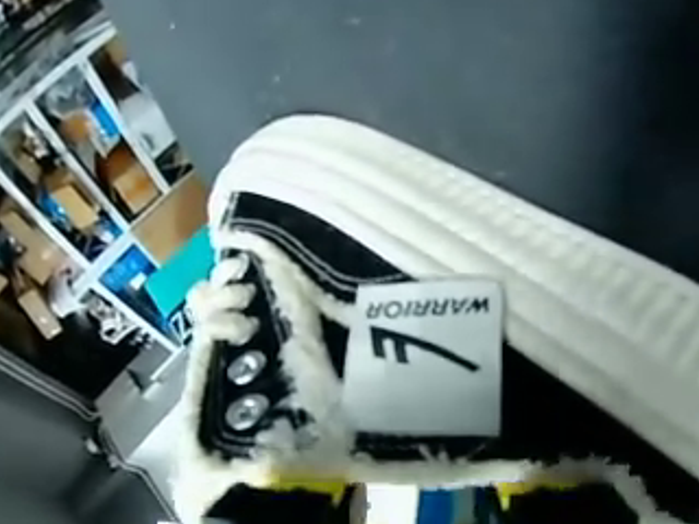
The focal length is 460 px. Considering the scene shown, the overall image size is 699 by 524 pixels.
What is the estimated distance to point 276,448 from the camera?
10.2cm

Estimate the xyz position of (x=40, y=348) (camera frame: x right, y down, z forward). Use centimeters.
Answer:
(-283.8, 74.1, 341.9)

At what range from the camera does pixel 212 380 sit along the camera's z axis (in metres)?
0.129

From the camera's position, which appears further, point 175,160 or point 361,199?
point 175,160

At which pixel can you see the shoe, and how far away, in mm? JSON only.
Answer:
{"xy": [558, 350], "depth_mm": 87}

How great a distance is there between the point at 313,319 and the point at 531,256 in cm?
6.2

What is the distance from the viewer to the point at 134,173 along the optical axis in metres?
2.573

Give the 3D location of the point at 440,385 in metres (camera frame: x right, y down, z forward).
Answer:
(0.020, 0.027, 0.097)

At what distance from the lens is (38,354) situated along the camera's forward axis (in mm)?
3431

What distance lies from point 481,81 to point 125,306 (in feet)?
11.388

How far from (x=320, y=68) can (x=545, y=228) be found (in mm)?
87

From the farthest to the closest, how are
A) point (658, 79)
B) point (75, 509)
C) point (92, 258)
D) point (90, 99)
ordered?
1. point (75, 509)
2. point (92, 258)
3. point (90, 99)
4. point (658, 79)

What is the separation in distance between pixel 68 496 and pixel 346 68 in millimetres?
5079

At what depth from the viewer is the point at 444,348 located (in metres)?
0.100

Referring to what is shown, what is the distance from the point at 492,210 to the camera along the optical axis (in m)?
0.111

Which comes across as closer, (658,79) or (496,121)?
(658,79)

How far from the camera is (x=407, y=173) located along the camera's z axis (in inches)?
5.05

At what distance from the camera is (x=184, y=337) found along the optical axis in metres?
0.502
